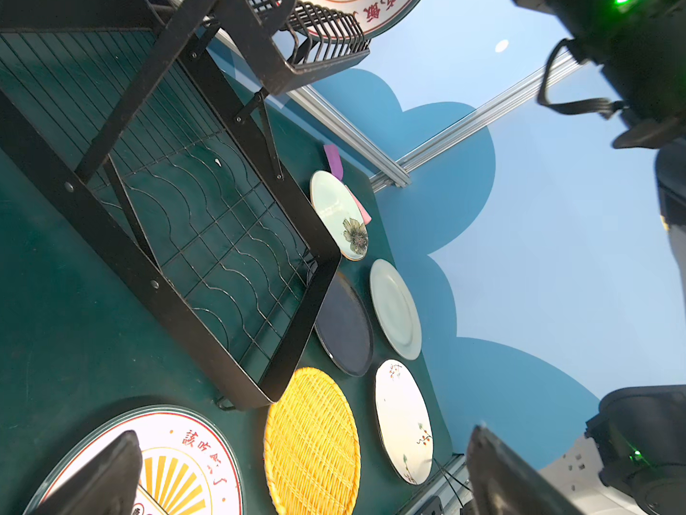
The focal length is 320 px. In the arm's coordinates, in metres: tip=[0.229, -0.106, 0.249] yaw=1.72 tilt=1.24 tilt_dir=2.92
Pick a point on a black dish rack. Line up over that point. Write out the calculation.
Black dish rack: at (85, 76)
Spot straight below the gripper: (57, 482)
Gap right in the picture ≈ -0.103 m, ignoring height (the point only appears right of the landing spot because of the viewpoint)
Gap up in the picture ≈ 0.342 m
Picture right, in the arm's axes = (cos(yaw), sin(yaw)) = (cos(1.72), sin(1.72)) = (-0.149, 0.989)
Picture up, in the arm's axes = (-sin(yaw), cos(yaw)) = (-0.989, -0.149)
Move = gap right × picture right + gap up × picture up = -0.103 × (-0.149, 0.989) + 0.342 × (-0.989, -0.149) = (-0.323, -0.153) m
Target = tip + move = (0.229, -0.106) + (-0.323, -0.153) = (-0.094, -0.259) m
Distance to move = √((-0.323)² + (-0.153)²) = 0.357 m
Lined up before moving (within 0.02 m)? 0.357 ≥ 0.02, so no
